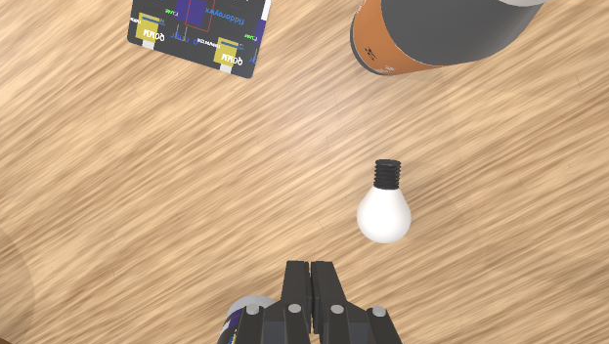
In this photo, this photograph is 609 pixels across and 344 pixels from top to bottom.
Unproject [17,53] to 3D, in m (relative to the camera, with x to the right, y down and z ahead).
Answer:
(-0.195, -0.080, 0.224)

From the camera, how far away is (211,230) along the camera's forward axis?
25.4 cm

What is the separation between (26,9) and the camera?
21.8cm

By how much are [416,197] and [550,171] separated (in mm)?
93

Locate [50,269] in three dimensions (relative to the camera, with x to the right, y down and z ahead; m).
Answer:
(-0.203, 0.078, 0.261)

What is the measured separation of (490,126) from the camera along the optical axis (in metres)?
0.24

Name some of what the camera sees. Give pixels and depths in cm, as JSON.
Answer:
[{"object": "bulb", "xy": [384, 205], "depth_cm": 21.6}, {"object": "bottle", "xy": [458, 3], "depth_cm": 9.8}, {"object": "card", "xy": [197, 17], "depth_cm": 21.9}]

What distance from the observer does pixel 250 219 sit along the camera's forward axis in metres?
0.25

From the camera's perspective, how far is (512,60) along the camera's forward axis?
0.743 ft

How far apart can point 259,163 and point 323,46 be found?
0.09 m

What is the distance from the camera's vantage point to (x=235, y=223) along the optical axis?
9.94 inches

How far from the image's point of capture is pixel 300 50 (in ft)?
0.74

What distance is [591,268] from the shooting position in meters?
0.26

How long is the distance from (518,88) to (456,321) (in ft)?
0.59

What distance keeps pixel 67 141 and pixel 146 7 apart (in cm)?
11.0
